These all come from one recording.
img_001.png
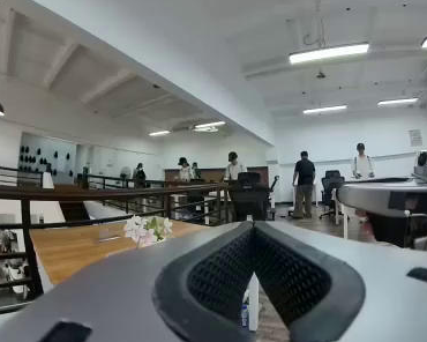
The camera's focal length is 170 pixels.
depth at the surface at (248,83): 12.9 feet
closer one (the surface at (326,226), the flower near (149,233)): The flower near (149,233)
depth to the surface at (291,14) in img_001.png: 6.2 feet
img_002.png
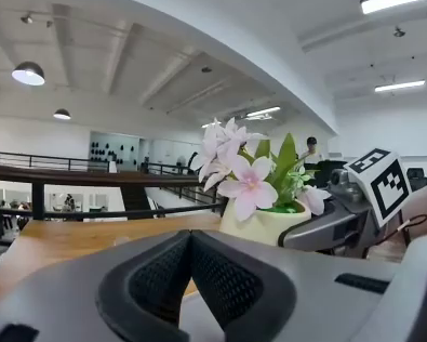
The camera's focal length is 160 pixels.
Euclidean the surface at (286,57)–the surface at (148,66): 11.9 feet
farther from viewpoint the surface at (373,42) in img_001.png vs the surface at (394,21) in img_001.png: The surface at (373,42) in img_001.png
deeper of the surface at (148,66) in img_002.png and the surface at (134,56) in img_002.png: The surface at (148,66) in img_002.png
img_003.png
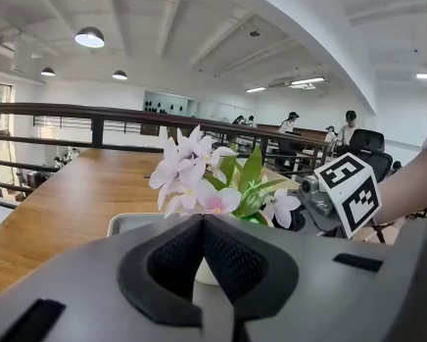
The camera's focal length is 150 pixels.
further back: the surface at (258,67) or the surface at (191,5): The surface at (258,67)
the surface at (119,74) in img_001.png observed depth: 13.9 feet
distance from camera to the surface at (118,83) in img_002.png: 14.9 feet
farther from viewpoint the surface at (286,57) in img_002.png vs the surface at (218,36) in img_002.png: The surface at (286,57) in img_002.png
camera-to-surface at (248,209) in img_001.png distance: 7.4 feet
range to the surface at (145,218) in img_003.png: 0.9 feet
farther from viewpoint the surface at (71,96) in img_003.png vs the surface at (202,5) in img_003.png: The surface at (71,96) in img_003.png
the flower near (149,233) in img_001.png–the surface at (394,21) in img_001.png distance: 14.1 feet
